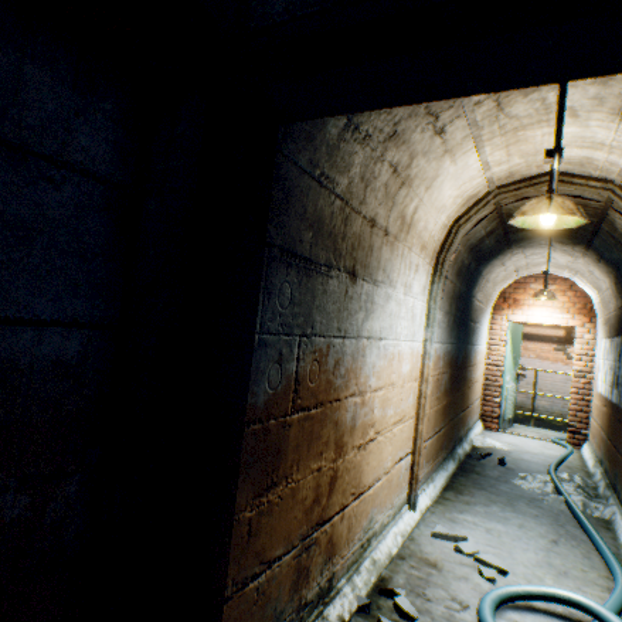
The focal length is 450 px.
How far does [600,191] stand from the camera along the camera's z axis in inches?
150

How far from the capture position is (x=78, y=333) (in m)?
0.97

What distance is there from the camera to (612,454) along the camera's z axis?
5.81 m

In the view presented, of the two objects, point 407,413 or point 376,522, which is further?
point 407,413

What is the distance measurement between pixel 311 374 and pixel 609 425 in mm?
5649

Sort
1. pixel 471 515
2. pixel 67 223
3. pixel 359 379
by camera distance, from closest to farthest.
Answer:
pixel 67 223, pixel 359 379, pixel 471 515

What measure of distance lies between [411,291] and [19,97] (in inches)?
124

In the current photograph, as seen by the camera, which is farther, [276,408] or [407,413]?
[407,413]

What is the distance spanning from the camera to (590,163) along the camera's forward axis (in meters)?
3.56

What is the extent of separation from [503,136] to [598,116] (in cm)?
50

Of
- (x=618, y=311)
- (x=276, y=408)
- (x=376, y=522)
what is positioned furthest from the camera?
(x=618, y=311)

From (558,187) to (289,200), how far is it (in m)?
3.37

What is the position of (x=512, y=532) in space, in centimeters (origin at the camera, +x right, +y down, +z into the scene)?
(177, 197, 434)

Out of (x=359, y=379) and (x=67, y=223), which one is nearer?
(x=67, y=223)

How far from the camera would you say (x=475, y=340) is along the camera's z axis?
762cm

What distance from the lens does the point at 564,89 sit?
7.48ft

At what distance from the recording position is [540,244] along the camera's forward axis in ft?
21.4

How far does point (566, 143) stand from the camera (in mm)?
3307

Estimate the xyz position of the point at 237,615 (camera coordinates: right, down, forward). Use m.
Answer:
(-0.28, 1.14, 1.71)

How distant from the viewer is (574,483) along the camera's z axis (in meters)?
5.89

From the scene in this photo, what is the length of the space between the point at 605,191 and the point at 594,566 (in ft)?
9.66

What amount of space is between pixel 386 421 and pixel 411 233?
136 cm

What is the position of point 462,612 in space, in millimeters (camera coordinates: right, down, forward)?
(907, 1842, 2943)
